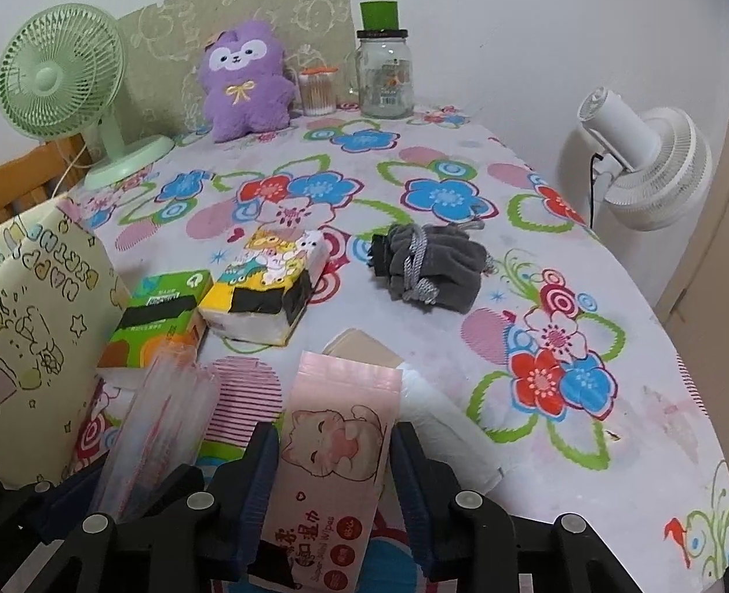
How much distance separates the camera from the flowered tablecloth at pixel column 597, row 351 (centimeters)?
It's about 17.5 centimeters away.

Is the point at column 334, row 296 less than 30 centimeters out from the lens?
Yes

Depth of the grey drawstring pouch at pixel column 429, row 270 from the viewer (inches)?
I'd estimate 7.2 inches.

